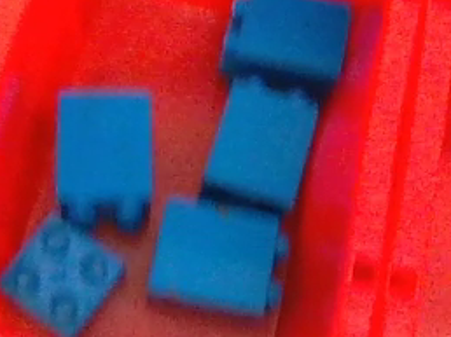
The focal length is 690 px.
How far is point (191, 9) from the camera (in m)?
0.28
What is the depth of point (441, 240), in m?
0.26
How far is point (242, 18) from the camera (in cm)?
25.1
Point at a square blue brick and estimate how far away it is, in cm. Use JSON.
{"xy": [263, 142], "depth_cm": 23.5}
